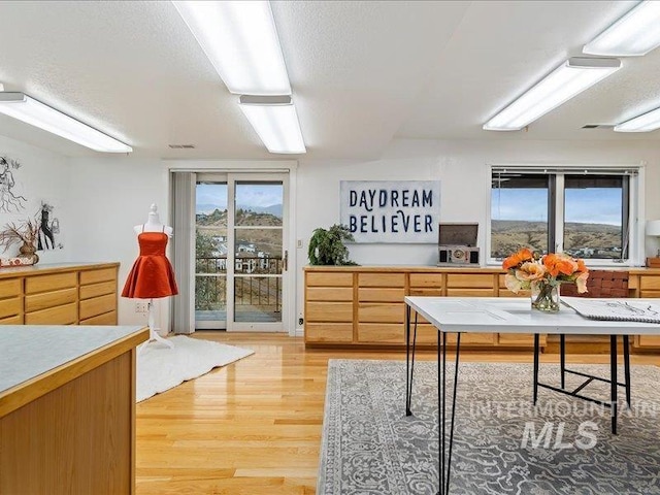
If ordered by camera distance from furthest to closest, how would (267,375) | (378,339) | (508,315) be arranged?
(378,339) > (267,375) > (508,315)

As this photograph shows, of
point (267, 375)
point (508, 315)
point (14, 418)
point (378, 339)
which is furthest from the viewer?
point (378, 339)

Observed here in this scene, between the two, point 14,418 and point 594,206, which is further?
point 594,206

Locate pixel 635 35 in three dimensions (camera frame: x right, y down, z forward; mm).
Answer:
(1653, -1146, 2041)

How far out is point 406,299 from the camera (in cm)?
259

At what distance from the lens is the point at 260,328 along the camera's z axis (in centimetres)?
509

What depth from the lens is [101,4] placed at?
169cm

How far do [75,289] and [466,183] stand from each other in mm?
4640

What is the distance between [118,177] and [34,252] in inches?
50.3

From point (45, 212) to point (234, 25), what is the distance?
4.11 m

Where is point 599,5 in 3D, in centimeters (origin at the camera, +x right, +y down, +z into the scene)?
(135, -121, 189)

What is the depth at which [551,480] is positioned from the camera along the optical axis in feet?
6.06

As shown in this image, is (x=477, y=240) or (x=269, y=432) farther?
(x=477, y=240)

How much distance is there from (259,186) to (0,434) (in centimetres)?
456

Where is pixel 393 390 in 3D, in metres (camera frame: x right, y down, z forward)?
(0.50, 1.13, 2.97)

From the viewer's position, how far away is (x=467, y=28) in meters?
2.13

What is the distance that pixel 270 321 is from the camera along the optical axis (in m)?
5.12

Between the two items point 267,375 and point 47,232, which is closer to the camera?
point 267,375

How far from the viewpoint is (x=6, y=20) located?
1.80 meters

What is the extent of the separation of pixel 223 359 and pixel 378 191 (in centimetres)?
265

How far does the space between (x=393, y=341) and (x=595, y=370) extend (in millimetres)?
1888

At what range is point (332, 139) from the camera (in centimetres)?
384

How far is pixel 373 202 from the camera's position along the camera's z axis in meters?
4.73
